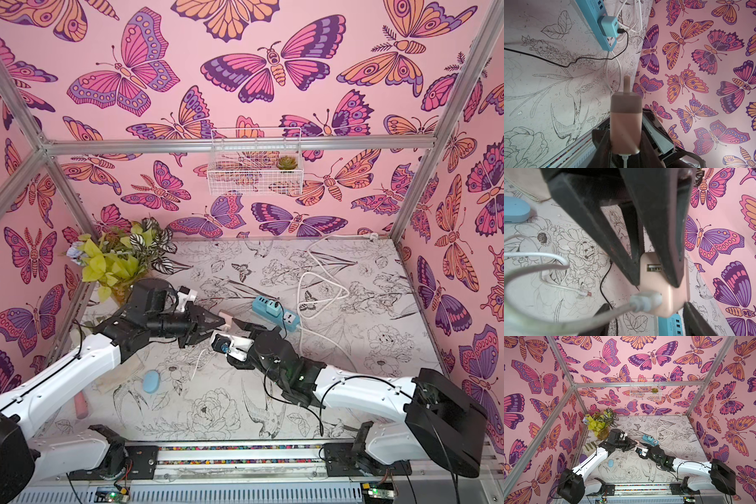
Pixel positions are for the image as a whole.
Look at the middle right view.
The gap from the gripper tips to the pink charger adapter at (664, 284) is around 3.0 cm.
